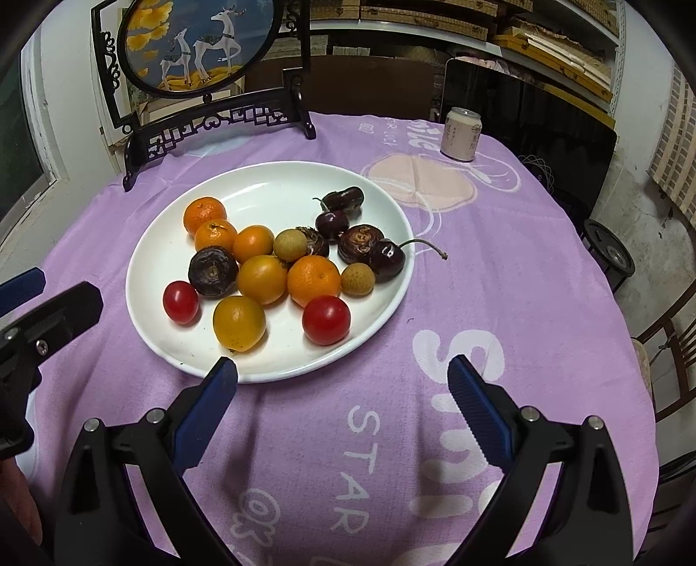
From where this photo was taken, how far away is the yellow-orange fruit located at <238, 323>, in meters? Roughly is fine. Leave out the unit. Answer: 0.16
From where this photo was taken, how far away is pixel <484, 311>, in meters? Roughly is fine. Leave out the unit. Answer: 0.20
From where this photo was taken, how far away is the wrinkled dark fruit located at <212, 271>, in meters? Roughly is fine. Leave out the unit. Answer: 0.19
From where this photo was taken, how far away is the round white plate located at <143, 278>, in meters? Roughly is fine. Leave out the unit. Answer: 0.19
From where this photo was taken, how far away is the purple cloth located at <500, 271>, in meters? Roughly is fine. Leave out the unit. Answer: 0.23
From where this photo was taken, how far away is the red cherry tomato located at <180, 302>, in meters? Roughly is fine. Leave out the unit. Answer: 0.17
